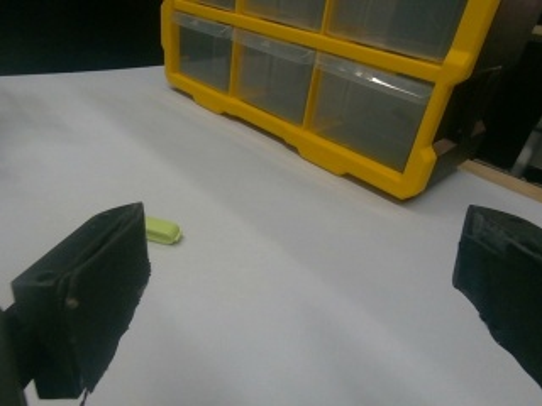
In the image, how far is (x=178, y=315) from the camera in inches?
7.91

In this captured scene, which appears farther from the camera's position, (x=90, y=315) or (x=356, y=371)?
(x=356, y=371)

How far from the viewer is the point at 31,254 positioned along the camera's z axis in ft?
0.737

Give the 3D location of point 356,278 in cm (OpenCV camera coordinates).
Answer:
(5.7, 5.0, 24.5)

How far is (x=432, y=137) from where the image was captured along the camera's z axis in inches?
11.79

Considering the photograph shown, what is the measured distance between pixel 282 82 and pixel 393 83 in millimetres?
133

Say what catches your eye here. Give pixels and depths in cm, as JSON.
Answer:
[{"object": "clip", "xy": [161, 230], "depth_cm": 24.3}]

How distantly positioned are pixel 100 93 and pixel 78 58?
15.6cm

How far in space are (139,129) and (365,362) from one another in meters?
0.331

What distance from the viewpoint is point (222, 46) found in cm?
44.1

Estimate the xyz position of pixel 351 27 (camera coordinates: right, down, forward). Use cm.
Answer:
(7.0, -15.4, 32.2)

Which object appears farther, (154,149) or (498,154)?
(498,154)

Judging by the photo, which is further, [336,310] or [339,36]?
[339,36]

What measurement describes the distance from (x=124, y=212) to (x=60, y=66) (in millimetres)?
609

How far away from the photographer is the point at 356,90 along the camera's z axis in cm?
33.7

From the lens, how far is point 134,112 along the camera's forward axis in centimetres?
44.6

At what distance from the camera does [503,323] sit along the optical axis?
7.6 centimetres

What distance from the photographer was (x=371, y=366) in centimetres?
18.9
